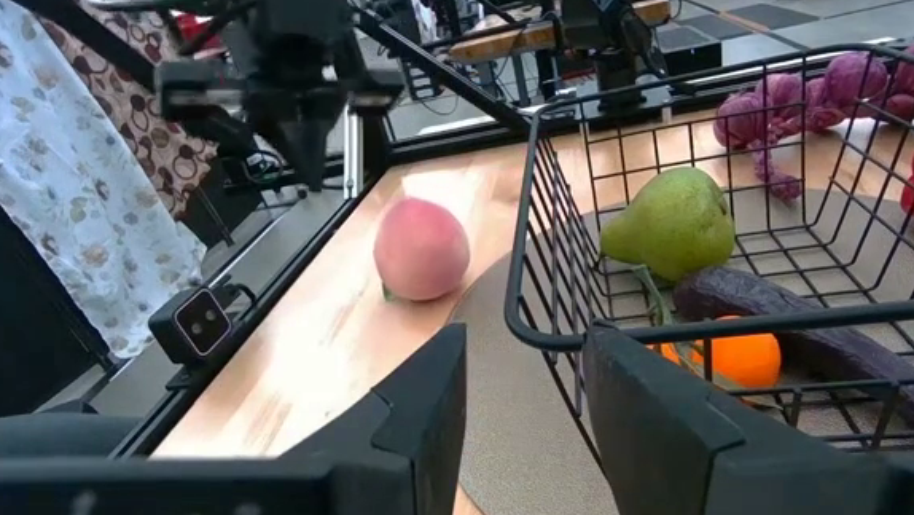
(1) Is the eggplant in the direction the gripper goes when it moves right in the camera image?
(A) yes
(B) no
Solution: (A)
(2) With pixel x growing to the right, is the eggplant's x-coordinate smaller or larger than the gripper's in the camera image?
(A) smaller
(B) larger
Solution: (B)
